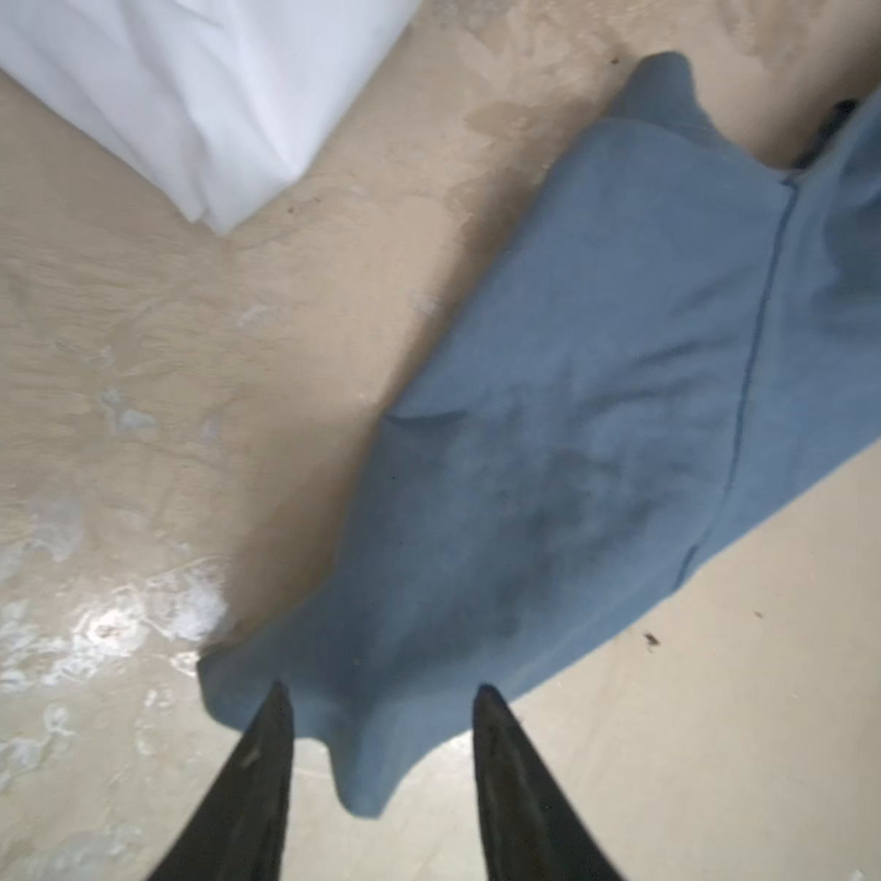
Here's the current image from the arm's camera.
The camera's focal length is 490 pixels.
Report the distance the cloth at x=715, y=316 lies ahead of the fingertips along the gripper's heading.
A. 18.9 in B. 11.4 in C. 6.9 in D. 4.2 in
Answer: D.
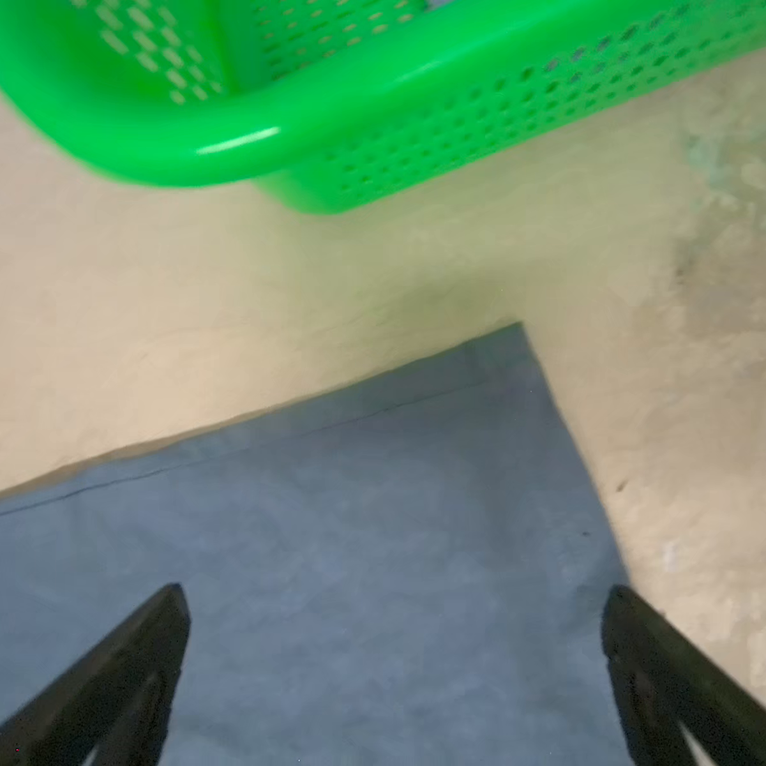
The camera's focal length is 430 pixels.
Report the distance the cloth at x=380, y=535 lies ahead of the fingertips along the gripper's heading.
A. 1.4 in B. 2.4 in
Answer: B.
